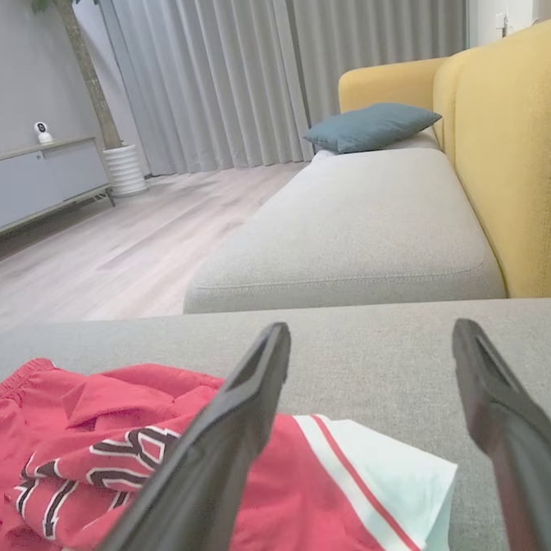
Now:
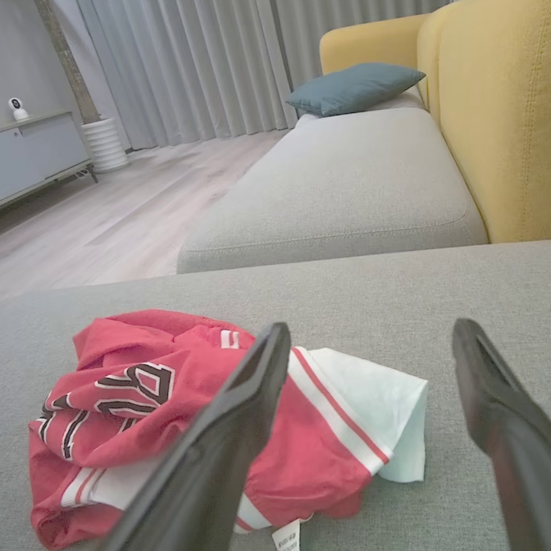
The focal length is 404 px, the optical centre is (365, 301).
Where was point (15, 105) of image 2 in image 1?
[41, 129]
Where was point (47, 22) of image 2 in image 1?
[78, 52]
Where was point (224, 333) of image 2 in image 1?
hidden
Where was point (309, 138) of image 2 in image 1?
[325, 175]
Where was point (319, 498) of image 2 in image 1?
out of view
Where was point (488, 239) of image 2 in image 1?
[506, 291]
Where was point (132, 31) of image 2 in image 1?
[159, 64]
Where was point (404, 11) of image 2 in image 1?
[421, 53]
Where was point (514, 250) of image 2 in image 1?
[537, 308]
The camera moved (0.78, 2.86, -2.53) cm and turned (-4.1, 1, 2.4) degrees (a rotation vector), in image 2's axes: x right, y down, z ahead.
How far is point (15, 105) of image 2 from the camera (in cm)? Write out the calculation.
In image 1: (41, 129)
Lens distortion: too large to triangulate
Estimated depth: about 258.6 cm
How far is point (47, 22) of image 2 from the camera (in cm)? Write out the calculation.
In image 1: (78, 52)
Lens distortion: too large to triangulate
Estimated depth: about 272.0 cm
